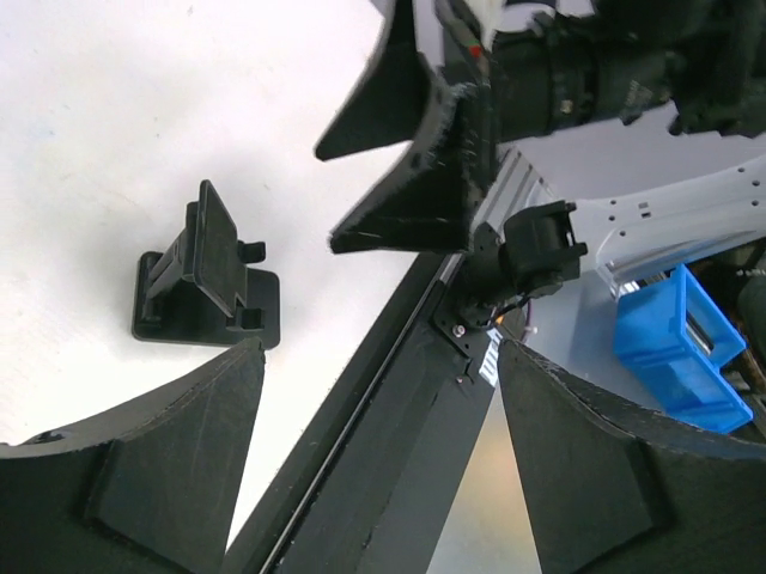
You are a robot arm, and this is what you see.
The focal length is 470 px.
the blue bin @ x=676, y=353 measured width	0.256 m
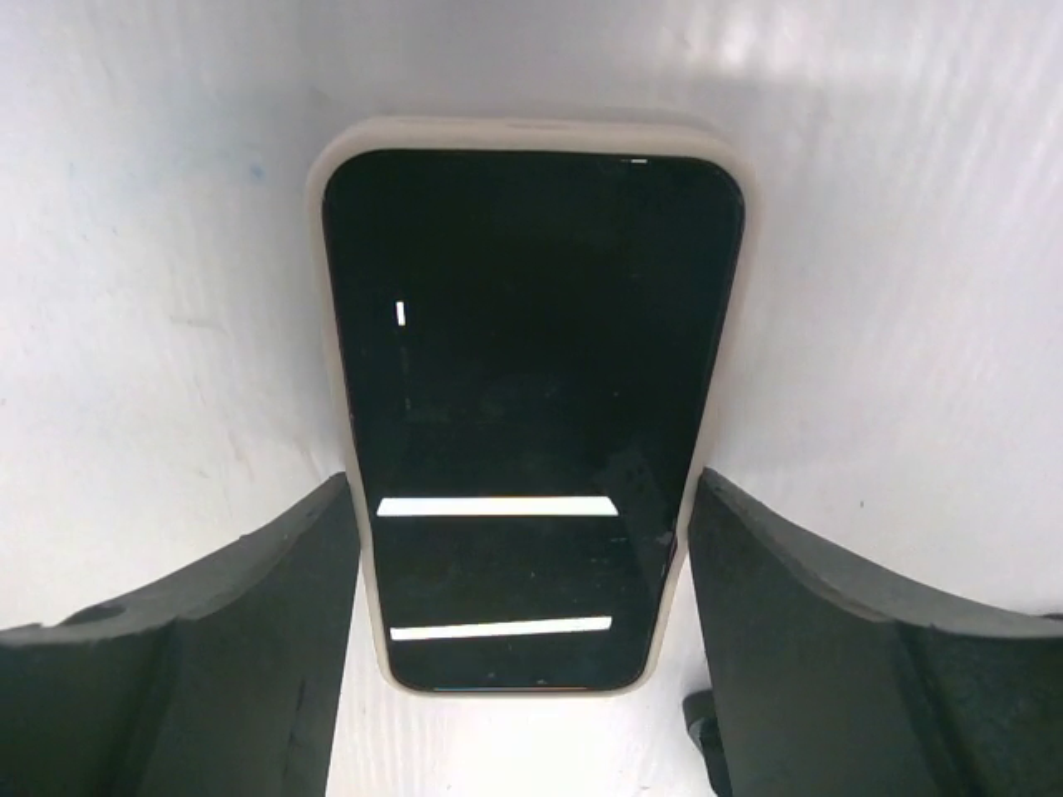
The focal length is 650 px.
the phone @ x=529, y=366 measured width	0.069 m
